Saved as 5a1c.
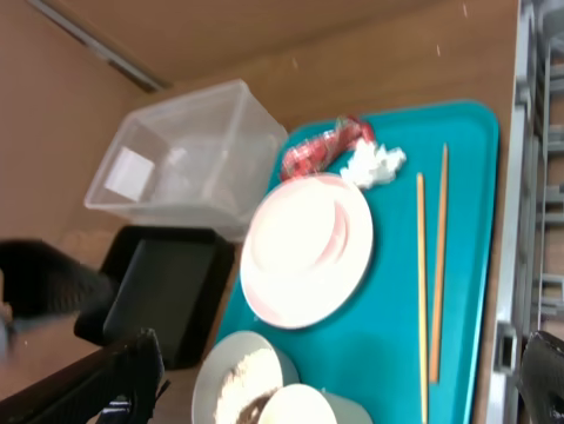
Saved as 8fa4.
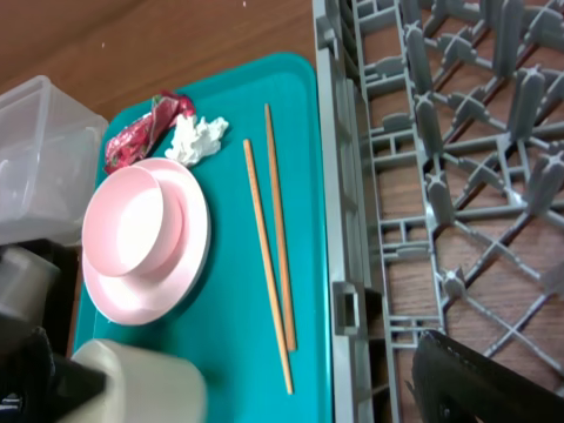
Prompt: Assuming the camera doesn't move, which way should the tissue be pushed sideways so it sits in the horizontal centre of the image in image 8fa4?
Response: right

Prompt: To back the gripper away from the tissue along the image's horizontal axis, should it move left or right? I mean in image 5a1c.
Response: left

